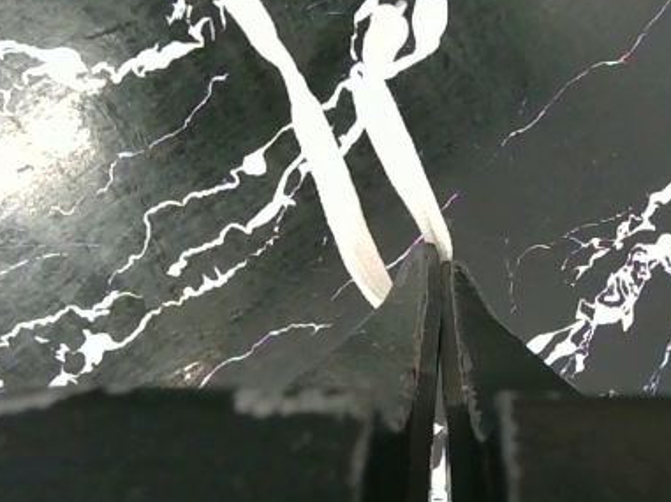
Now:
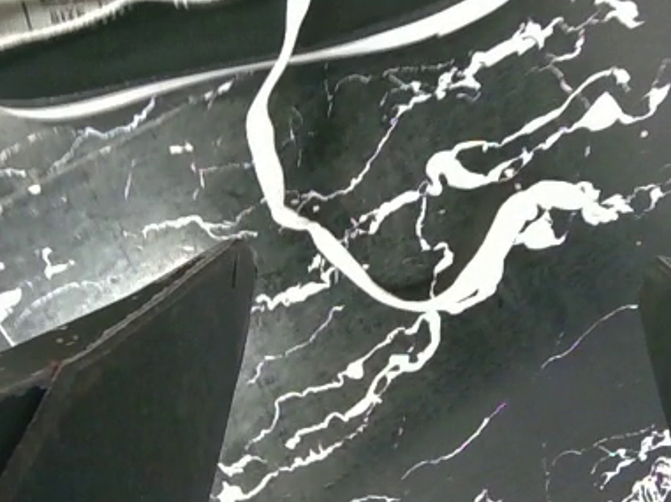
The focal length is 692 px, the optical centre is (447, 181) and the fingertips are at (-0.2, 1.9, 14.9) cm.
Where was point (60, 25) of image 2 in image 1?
out of view
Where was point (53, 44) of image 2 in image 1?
out of view
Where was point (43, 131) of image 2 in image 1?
out of view
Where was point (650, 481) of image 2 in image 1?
[626, 272]
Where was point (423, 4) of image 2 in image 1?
out of view
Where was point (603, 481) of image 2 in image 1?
[574, 277]
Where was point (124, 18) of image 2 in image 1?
out of view
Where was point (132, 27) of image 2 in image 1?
out of view
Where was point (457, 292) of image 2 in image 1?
[387, 49]
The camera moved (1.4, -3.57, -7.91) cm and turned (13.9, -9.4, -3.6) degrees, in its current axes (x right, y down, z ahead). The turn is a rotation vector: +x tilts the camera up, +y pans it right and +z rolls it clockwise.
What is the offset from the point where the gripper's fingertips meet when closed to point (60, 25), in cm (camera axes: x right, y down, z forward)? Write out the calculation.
Same point in image 1: out of view, so can't triangulate
Depth by eye: about 20.7 cm
Right of the camera = (x - centre x) * depth / focal length = (60 - 447) * 20.7 / 692 = -11.6 cm
Down from the camera = (y - centre y) * depth / focal length = (25 - 181) * 20.7 / 692 = -4.7 cm
From the fingertips = (right, down, depth) - fingertips = (-11.6, -4.7, 20.7) - (-0.2, 1.9, 14.9) = (-11.4, -6.6, 5.8) cm
Would closing now pinch that exact spot? no
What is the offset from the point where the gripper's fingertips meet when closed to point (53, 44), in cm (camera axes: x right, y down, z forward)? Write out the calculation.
Same point in image 1: out of view, so can't triangulate
Depth by eye: about 21.4 cm
Right of the camera = (x - centre x) * depth / focal length = (53 - 447) * 21.4 / 692 = -12.2 cm
Down from the camera = (y - centre y) * depth / focal length = (44 - 181) * 21.4 / 692 = -4.2 cm
From the fingertips = (right, down, depth) - fingertips = (-12.2, -4.2, 21.4) - (-0.2, 1.9, 14.9) = (-12.0, -6.1, 6.5) cm
Would closing now pinch that exact spot? no
